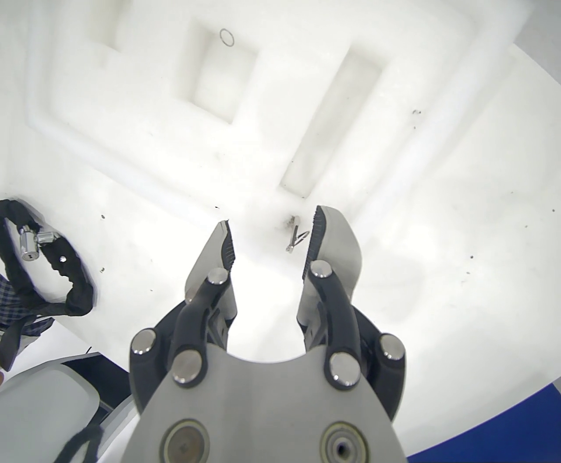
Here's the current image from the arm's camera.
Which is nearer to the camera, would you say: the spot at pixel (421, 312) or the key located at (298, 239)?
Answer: The key located at (298, 239)
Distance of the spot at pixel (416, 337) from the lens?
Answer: 0.203 meters
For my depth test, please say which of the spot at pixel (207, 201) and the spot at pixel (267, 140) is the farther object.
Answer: The spot at pixel (207, 201)
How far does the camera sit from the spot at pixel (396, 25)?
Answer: 0.101 meters
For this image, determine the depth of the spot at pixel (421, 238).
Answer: 0.169 meters
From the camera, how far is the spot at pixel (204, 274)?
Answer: 0.091 meters
